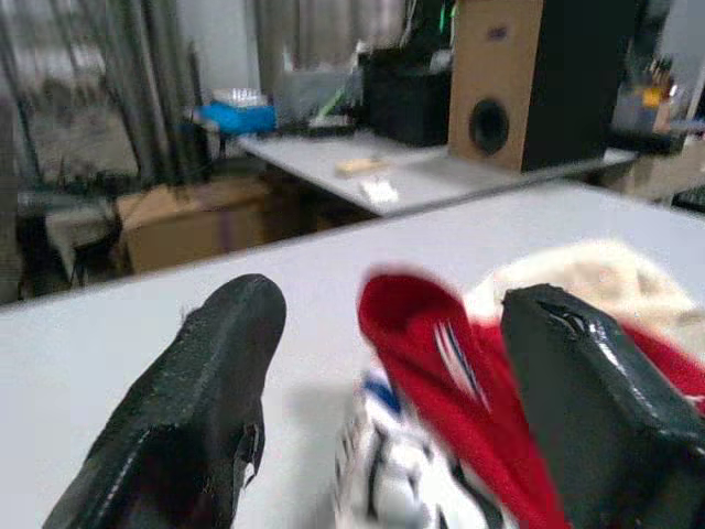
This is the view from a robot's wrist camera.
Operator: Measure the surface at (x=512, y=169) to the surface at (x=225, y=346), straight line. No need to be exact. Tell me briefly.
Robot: I'd say 90 cm.
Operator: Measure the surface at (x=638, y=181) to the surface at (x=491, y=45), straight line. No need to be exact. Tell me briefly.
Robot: I'd say 47 cm.
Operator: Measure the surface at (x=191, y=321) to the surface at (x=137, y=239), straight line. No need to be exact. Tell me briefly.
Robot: I'd say 121 cm.
